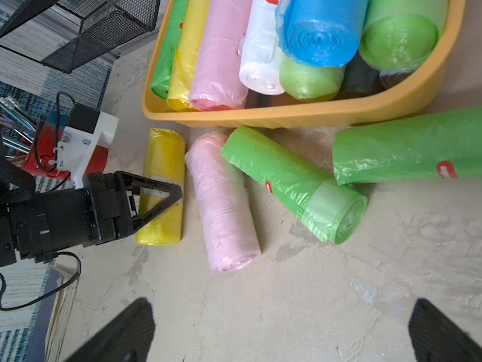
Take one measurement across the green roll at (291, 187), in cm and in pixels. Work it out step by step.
Actual span: about 15.3 cm
Edges: (223, 146), (356, 226)
Span in pixels = sqrt((356 - 223)^2 + (226 - 146)^2) = 155 px
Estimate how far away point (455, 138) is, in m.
0.166
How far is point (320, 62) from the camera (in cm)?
17.6
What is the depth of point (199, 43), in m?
0.277
